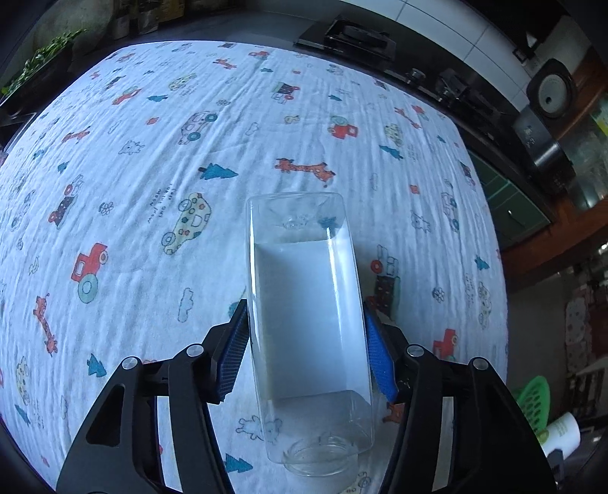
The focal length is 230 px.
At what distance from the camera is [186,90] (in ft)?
0.688

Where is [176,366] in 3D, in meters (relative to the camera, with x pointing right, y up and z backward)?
(-0.043, -0.040, -0.062)

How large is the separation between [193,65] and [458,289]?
17.23 inches

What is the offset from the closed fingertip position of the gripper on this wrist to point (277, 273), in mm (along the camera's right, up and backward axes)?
(-16, 19, -4)

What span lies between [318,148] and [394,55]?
1.825 ft

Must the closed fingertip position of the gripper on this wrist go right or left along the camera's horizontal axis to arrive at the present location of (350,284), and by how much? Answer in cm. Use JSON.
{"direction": "right", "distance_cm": 2.4}

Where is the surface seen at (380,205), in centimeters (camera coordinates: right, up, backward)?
(6.6, 3.5, -19.8)

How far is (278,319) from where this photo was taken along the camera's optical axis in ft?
0.410

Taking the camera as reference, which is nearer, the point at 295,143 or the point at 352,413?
the point at 352,413

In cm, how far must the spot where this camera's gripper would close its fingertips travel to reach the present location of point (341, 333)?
2.6

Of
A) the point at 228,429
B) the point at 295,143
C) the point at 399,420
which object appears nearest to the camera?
the point at 228,429

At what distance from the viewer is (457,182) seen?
0.856 ft

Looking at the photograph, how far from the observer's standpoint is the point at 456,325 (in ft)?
0.555

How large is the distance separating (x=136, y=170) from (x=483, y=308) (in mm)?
355

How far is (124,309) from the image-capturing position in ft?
0.371

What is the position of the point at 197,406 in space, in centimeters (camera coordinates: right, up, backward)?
(-3.0, -4.4, -4.8)

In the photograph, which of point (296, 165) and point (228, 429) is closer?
point (228, 429)

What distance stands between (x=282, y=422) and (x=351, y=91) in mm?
382

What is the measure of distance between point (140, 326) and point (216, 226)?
0.086 m

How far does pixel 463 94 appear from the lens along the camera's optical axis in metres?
0.494

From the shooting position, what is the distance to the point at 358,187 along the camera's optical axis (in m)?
0.200

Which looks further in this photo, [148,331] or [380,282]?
[380,282]

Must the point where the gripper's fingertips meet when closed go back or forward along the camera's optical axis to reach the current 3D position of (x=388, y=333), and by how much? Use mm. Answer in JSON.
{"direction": "back", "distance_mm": 42}

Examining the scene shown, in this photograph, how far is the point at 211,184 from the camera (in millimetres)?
166

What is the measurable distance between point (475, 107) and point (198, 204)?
855 mm

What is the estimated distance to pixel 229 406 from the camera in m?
0.109

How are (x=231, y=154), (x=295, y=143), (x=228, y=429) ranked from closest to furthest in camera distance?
(x=228, y=429)
(x=231, y=154)
(x=295, y=143)
